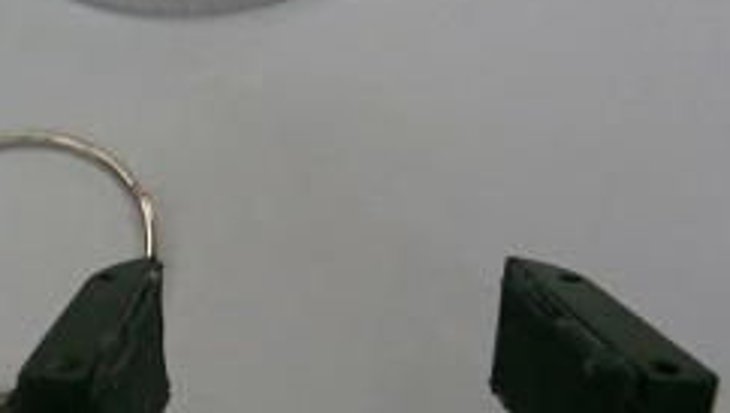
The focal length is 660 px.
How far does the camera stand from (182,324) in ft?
0.58

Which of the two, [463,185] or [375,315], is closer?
[375,315]

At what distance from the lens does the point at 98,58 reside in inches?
8.79

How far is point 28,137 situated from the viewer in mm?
201

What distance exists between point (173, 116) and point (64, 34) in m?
0.06

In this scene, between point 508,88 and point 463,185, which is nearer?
point 463,185

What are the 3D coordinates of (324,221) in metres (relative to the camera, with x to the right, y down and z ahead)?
(-0.013, 0.005, 0.201)

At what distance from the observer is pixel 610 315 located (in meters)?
0.09

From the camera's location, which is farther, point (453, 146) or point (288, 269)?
point (453, 146)

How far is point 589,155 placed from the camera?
0.740 feet

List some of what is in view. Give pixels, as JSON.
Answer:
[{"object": "key ring", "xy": [13, 137]}]

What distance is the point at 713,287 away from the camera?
8.11 inches

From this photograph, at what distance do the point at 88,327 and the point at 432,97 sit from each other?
0.17m

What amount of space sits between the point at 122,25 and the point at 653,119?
0.608ft

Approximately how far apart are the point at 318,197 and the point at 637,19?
140 mm

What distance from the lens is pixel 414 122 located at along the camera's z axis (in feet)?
0.74

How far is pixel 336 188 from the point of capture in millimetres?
208

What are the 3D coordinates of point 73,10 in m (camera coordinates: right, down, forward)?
(-0.106, -0.072, 0.233)
